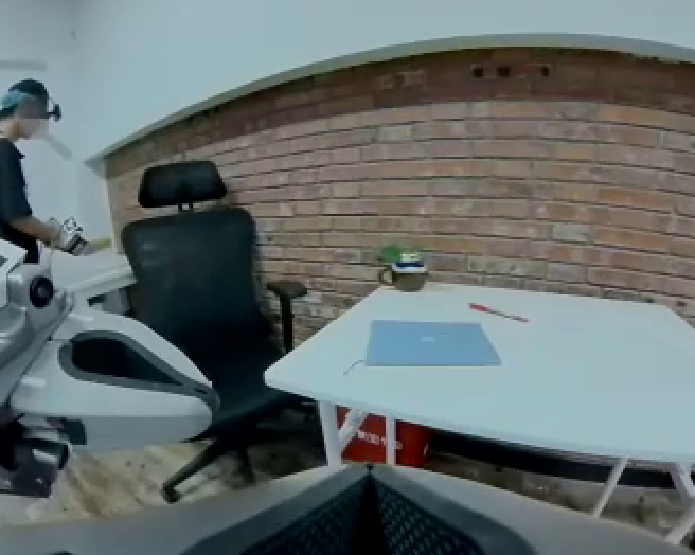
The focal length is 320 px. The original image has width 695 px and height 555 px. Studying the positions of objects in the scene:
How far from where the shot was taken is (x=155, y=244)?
116.8 centimetres

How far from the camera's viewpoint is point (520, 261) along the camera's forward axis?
0.90 meters

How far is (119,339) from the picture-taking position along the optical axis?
0.587 feet

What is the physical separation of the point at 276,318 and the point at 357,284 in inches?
18.24

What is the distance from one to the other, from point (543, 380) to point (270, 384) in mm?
412

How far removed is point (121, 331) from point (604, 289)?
3.584 feet

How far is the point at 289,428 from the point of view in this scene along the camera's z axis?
136.9 cm

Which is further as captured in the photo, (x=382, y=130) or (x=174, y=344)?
(x=174, y=344)

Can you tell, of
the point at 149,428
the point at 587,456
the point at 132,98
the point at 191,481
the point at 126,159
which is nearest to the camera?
the point at 149,428

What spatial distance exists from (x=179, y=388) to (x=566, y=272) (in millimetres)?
1010

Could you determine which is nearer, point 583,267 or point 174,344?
point 583,267

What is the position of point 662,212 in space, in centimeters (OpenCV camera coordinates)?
(88.1, -20.8, 66.6)

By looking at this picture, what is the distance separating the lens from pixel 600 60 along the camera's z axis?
662 millimetres

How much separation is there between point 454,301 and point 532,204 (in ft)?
1.35

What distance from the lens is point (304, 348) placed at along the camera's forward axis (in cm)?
55.5

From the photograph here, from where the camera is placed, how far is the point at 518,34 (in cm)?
66.3

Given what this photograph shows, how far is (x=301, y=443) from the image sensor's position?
4.186ft

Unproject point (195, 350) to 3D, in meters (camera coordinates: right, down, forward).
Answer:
(-0.598, 0.277, 1.186)

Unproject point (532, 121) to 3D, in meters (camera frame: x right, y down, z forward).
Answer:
(0.524, -0.463, 0.802)

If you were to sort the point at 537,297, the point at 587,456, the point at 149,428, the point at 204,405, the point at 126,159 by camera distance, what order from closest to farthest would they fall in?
1. the point at 149,428
2. the point at 204,405
3. the point at 537,297
4. the point at 587,456
5. the point at 126,159

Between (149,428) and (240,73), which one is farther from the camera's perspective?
(240,73)

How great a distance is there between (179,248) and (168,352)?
116.3 cm

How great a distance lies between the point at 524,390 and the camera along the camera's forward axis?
383 millimetres
